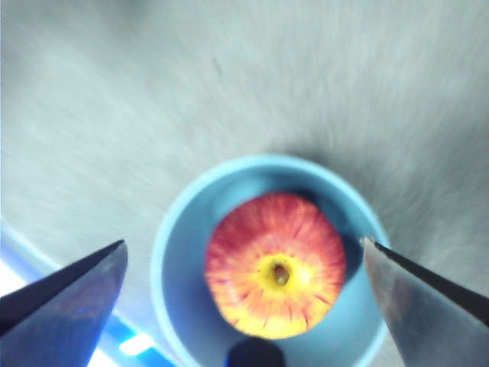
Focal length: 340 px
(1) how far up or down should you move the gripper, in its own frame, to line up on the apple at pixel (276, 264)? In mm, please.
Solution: 27mm down
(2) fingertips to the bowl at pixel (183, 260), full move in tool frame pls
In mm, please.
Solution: 40mm left / 44mm down / 69mm forward
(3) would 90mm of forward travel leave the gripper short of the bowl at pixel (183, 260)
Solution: No
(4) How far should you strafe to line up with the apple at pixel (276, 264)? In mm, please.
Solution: 12mm right
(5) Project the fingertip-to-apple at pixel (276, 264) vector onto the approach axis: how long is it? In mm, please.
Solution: Approx. 39mm
